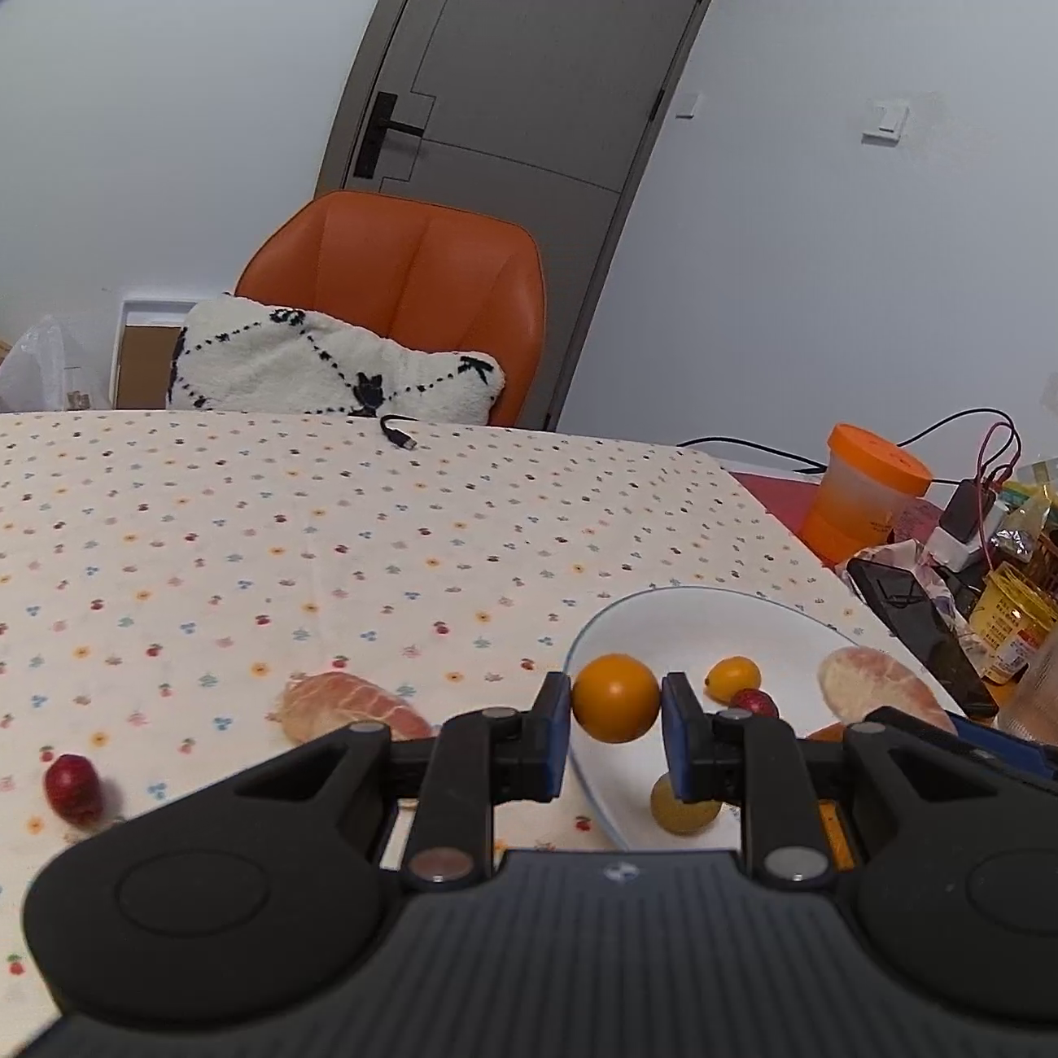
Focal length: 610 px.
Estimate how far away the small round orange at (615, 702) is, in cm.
15.6
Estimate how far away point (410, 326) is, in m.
0.83
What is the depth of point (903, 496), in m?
0.48
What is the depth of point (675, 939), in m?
0.05
